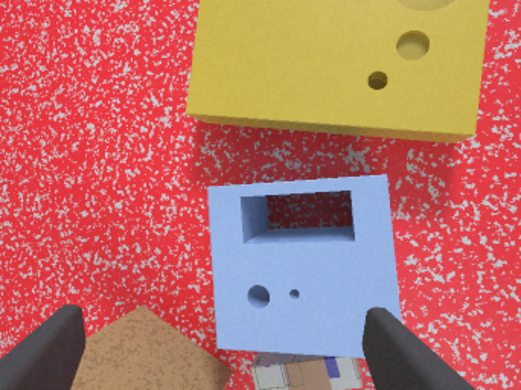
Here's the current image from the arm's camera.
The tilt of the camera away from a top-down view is 13°.
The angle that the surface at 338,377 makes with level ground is 0°.
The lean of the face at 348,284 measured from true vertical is 90°.
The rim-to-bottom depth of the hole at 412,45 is 0.005 m.
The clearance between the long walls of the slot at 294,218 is 0.024 m.
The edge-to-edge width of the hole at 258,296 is 0.012 m.
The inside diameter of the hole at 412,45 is 0.017 m.
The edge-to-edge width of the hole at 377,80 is 0.011 m.
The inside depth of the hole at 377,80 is 0.017 m.
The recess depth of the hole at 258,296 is 0.013 m.
